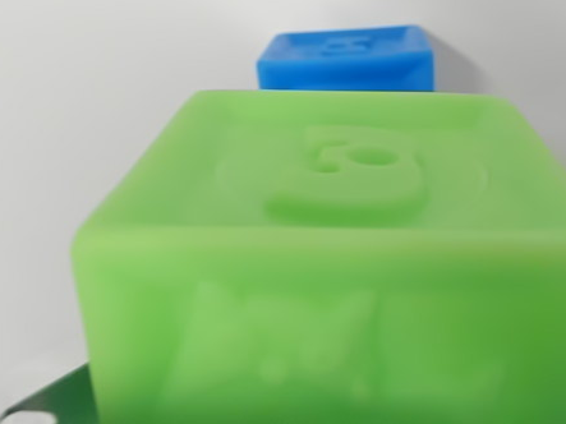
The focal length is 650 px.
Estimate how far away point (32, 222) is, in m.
0.263
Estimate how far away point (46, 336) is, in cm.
27.7
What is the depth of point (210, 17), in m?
0.241
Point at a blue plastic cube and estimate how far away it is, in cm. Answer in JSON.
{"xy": [382, 58], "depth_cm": 19.6}
